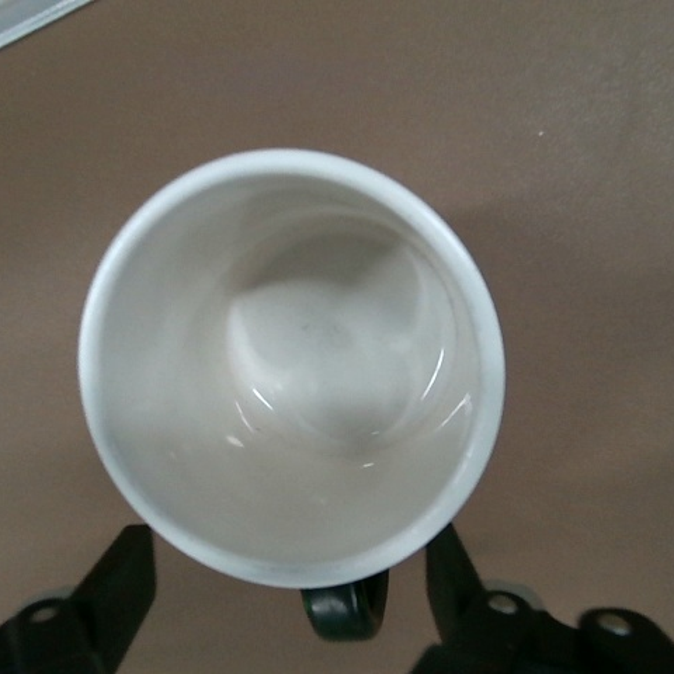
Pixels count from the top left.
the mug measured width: 3.7 inches
